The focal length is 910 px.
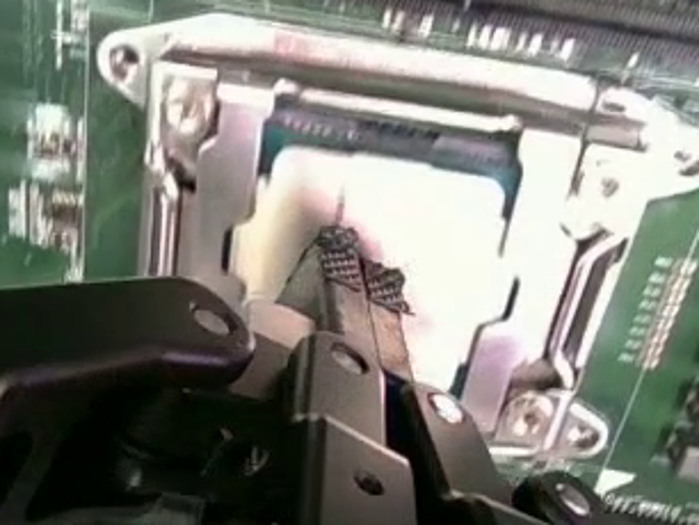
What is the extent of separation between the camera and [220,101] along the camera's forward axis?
150 millimetres

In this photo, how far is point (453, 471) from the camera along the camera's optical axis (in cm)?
11.0

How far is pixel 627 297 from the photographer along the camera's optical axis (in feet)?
0.541

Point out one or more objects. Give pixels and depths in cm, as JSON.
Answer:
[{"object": "cpu", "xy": [444, 240], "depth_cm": 15.5}, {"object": "motherboard socket", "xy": [170, 163], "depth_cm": 15.7}]

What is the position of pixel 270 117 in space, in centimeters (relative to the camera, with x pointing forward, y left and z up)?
(15.1, 1.3, 2.3)

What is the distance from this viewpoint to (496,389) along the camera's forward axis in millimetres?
167

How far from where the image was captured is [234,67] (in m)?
0.150

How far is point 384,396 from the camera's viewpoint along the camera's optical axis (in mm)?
127

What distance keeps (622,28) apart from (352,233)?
5.4 cm

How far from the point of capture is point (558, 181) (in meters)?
0.151

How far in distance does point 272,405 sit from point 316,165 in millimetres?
52

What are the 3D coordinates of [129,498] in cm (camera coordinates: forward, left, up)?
(10.3, 2.6, -2.8)

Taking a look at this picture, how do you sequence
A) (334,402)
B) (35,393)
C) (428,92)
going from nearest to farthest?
(35,393), (334,402), (428,92)

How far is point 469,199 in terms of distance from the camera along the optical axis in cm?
15.2

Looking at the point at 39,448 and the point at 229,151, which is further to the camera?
the point at 229,151

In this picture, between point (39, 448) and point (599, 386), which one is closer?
point (39, 448)

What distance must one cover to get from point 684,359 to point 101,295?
0.362ft

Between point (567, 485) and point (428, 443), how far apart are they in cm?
2.3
